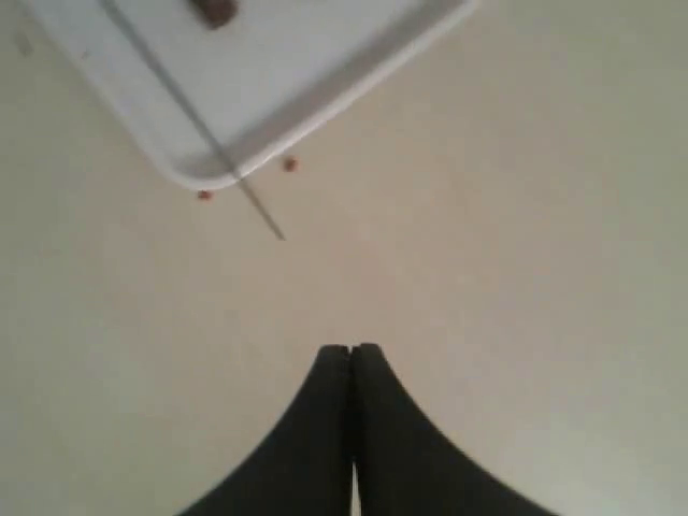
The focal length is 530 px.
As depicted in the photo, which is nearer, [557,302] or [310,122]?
[310,122]

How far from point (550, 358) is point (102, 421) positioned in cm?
26.2

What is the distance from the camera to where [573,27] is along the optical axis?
1.003 feet

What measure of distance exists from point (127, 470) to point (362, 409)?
276 millimetres

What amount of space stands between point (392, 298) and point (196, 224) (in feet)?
0.394

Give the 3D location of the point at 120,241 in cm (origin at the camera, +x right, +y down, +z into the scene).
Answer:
(-12.4, 0.3, 29.8)

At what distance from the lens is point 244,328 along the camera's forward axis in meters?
0.306

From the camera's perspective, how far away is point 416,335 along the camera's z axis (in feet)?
1.019

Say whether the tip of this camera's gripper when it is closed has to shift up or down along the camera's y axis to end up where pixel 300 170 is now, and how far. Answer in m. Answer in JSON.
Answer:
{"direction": "up", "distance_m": 0.071}

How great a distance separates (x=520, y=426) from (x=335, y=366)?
255 millimetres

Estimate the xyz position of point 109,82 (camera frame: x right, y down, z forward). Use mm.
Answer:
(-127, -84, 291)

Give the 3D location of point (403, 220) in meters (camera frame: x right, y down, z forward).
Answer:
(0.036, -0.009, 0.306)

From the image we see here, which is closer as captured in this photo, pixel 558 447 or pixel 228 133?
pixel 228 133

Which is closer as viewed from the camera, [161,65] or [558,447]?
[161,65]

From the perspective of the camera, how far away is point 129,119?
0.291m

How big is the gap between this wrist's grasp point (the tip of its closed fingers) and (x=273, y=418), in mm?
208

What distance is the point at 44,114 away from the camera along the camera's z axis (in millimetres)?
291

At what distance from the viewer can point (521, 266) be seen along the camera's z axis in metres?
0.311

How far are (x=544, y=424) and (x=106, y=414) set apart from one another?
255mm

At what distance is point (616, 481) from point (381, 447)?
310mm

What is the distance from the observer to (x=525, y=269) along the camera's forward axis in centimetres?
31.1

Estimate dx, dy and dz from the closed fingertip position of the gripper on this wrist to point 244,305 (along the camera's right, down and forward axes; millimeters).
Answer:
(-58, 6, 184)

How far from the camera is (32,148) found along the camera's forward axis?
29.2cm

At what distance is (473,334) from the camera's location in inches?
12.30

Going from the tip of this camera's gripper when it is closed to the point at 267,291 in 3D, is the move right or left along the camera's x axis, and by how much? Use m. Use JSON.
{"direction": "left", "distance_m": 0.045}
